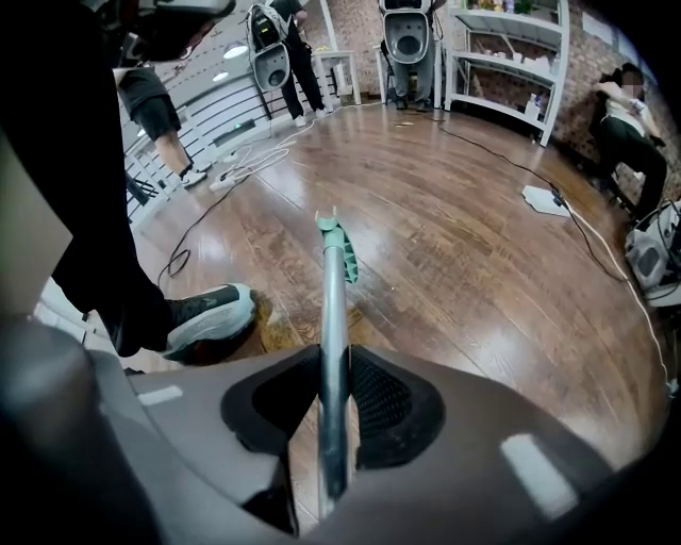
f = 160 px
Query: The point at (239, 196) — depth?
1: 145.3 cm
2: 227.7 cm
3: 92.7 cm
4: 59.2 cm
Result: 4
Query: Say the depth of the point at (320, 191).
1: 12.8 cm
2: 6.8 cm
3: 24.1 cm
4: 45.4 cm
Result: 4
Query: Give the depth of the point at (435, 184) relative to the camera.
1: 21.4 cm
2: 64.8 cm
3: 37.2 cm
4: 112.8 cm
Result: 3
Query: Seen from the camera, which is farther off, the point at (199, 236) or the point at (403, 246)?
1: the point at (199, 236)
2: the point at (403, 246)
Result: 1
Query: How far away does the point at (295, 167) sit from the point where this was shot?
1: 286.6 cm
2: 27.8 cm
3: 60.5 cm
4: 131.7 cm
Result: 3
